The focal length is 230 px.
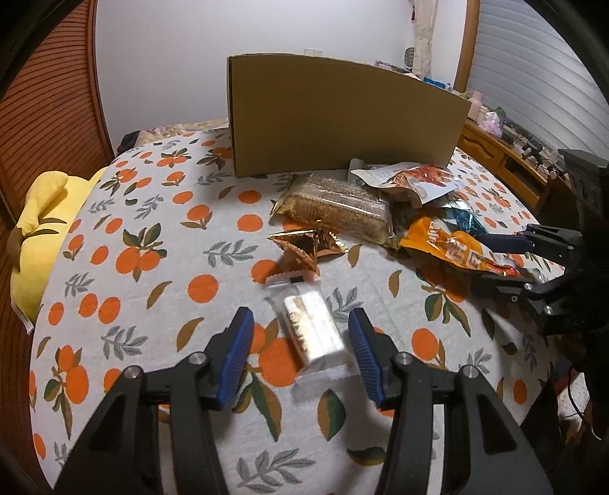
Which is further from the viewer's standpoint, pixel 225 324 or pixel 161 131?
pixel 161 131

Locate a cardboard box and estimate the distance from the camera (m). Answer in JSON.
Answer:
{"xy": [342, 118], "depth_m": 0.200}

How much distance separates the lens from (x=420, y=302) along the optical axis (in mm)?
143

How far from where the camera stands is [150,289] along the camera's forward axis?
13.1 cm

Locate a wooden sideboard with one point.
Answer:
(506, 159)

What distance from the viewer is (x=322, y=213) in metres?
0.173

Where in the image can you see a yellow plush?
[41,232]

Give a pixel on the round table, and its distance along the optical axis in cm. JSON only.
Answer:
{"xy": [125, 304], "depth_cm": 12.0}

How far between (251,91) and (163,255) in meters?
0.149

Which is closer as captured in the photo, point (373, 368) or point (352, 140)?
point (373, 368)

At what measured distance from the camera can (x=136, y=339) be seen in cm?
10.7

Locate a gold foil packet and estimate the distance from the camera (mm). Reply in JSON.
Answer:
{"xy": [306, 243], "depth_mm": 148}

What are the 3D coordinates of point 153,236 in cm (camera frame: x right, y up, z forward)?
(-12.1, 1.3, 16.1)

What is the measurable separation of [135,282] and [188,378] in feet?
0.349

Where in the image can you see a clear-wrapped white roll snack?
(310, 333)

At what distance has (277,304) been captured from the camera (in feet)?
0.443

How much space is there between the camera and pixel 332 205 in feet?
0.558

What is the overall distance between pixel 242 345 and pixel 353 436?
72 mm

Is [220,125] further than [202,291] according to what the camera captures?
Yes

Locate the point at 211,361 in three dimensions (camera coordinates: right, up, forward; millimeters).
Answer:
(-34, -40, 75)

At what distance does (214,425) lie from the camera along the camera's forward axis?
0.085m

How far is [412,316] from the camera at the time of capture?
0.135 m

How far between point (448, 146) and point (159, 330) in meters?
0.379
